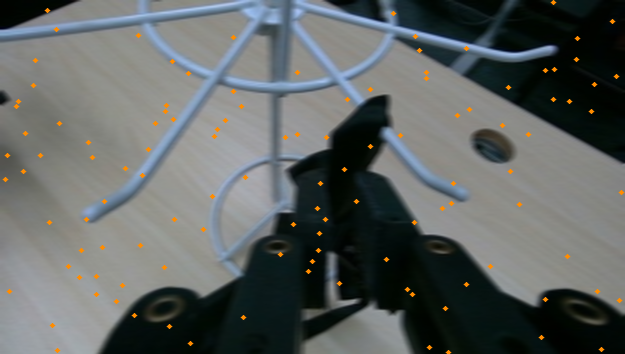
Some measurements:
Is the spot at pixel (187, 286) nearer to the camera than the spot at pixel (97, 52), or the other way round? spot at pixel (187, 286)
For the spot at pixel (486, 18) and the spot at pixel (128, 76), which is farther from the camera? spot at pixel (486, 18)
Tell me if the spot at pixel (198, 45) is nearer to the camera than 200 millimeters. No.
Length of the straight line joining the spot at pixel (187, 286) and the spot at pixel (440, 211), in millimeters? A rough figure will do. 242
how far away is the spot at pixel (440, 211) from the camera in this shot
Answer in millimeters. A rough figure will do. 318
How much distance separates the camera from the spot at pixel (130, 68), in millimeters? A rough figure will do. 380
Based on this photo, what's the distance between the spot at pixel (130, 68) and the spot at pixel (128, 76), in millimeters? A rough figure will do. 13
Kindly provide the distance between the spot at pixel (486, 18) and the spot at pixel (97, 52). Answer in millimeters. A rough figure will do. 1752
